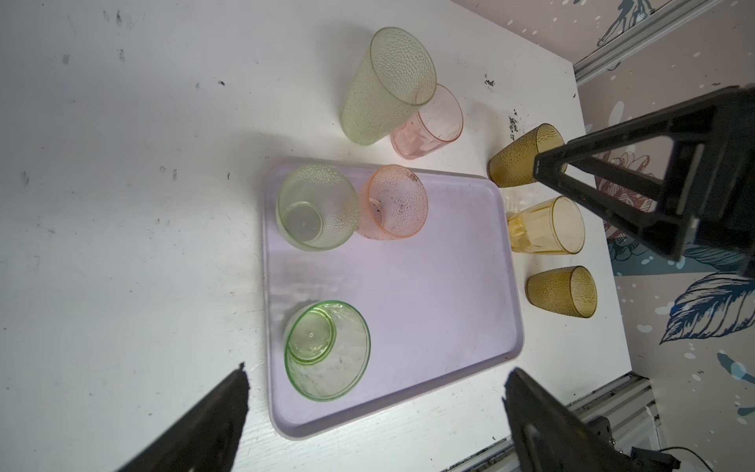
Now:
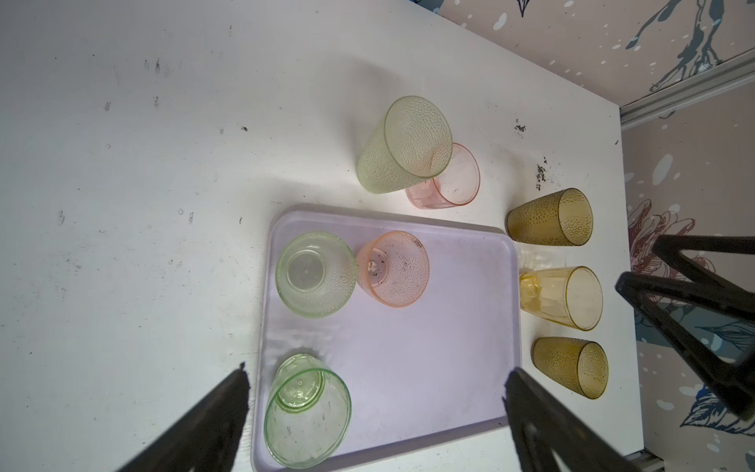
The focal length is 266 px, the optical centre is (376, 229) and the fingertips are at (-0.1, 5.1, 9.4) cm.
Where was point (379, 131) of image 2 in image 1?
[365, 61]
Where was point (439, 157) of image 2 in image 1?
[424, 90]
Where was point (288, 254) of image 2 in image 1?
[284, 201]
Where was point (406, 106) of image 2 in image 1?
[388, 37]
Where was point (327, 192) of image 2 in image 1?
[314, 146]
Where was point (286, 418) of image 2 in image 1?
[302, 369]
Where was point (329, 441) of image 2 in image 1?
[351, 375]
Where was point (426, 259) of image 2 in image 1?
[423, 192]
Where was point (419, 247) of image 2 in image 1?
[415, 181]
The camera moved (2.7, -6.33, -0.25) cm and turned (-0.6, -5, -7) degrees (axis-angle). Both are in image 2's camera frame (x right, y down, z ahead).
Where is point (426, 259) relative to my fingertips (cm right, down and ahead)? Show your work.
Match in image 1: (423, 192)
Lens distortion: small, but non-square pixels can throw off triangulation
Estimated depth: about 28.8 cm
Right of the camera: about 5.5 cm
Down from the camera: about 3.0 cm
Offset = (right, down, depth) - fingertips = (5.5, 3.0, 28.8) - (-0.1, 5.1, 9.4) = (5.6, -2.1, 19.4) cm
Would closing now pinch that exact spot? no
